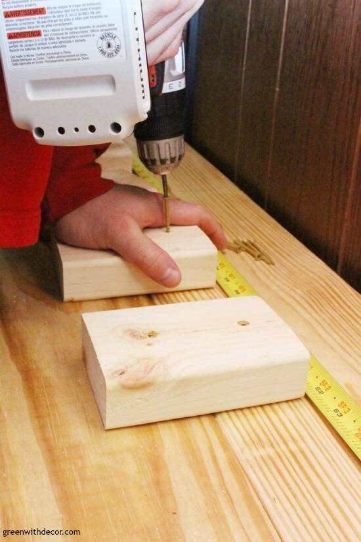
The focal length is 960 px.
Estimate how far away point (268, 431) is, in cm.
57.7
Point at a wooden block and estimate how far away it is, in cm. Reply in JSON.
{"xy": [191, 359], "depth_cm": 57.9}
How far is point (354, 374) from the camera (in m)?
0.619
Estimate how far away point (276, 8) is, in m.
0.793
